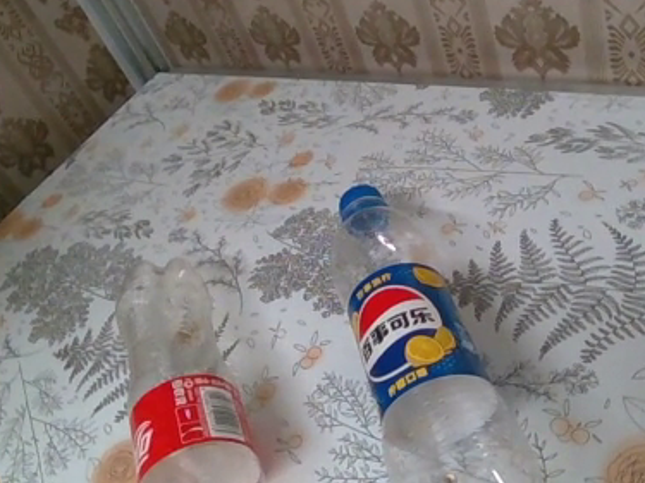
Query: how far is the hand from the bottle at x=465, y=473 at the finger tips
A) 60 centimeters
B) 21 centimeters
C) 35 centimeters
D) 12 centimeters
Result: B) 21 centimeters
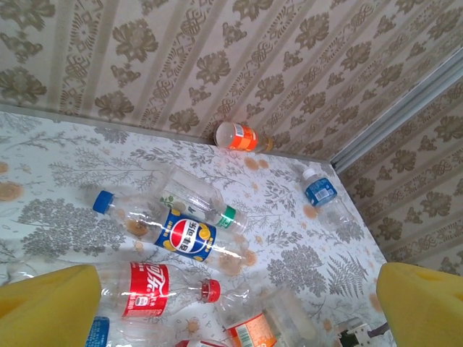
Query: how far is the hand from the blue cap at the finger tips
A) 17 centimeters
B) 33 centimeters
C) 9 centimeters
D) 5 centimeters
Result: B) 33 centimeters
